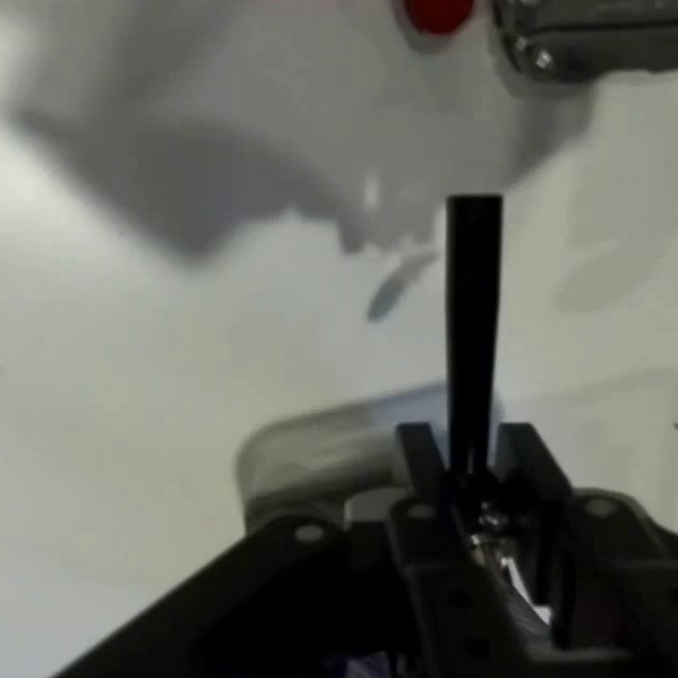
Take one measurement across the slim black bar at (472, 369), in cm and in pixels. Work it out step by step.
Actual span: about 5.6 cm
Edge pixels: (471, 477), (475, 195)
Span in the image = sqrt((475 - 471)^2 + (477 - 195)^2) = 282 px
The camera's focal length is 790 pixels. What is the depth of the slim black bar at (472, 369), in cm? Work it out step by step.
Distance from the camera = focal length * actual span / span in the image = 790 * 5.6 / 282 = 15.7 cm
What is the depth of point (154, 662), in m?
0.093
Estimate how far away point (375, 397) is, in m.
0.293
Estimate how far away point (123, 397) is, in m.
0.270
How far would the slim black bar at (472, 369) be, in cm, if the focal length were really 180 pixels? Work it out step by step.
Distance from the camera = focal length * actual span / span in the image = 180 * 5.6 / 282 = 3.6 cm
